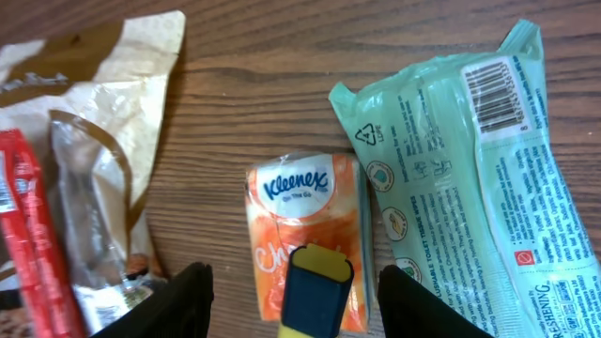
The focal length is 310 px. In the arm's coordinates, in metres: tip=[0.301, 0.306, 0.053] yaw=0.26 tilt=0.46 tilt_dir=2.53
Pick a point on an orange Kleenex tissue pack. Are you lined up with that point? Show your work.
Orange Kleenex tissue pack: pixel (307, 201)
Spot straight below the gripper: (313, 257)
Gap right in the image ≈ -0.007 m
Gap up in the image ≈ 0.018 m
Image right, in the arm's axes = (cos(yaw), sin(yaw)) = (cos(0.26), sin(0.26)) = (0.966, 0.257)
Image up, in the arm's axes = (-sin(yaw), cos(yaw)) = (-0.257, 0.966)
Move = gap right · image right + gap up · image up = -0.007 · (0.966, 0.257) + 0.018 · (-0.257, 0.966) = (-0.011, 0.016) m
Goal = tip + move = (0.301, 0.306) + (-0.011, 0.016) = (0.290, 0.322) m
Distance to move = √((-0.011)² + 0.016²) = 0.019 m
Lined up (within 0.02 m)? 0.019 < 0.02, so yes
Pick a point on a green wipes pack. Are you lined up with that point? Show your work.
Green wipes pack: pixel (445, 125)
Spot straight below the gripper: (313, 257)
Gap right in the image ≈ 0.045 m
Gap up in the image ≈ 0.049 m
Image right, in the arm's axes = (cos(yaw), sin(yaw)) = (cos(0.26), sin(0.26)) = (0.966, 0.257)
Image up, in the arm's axes = (-sin(yaw), cos(yaw)) = (-0.257, 0.966)
Move = gap right · image right + gap up · image up = 0.045 · (0.966, 0.257) + 0.049 · (-0.257, 0.966) = (0.031, 0.059) m
Goal = tip + move = (0.301, 0.306) + (0.031, 0.059) = (0.332, 0.365) m
Distance to move = √(0.031² + 0.059²) = 0.067 m
Lined up (within 0.02 m)? 0.067 ≥ 0.02, so no
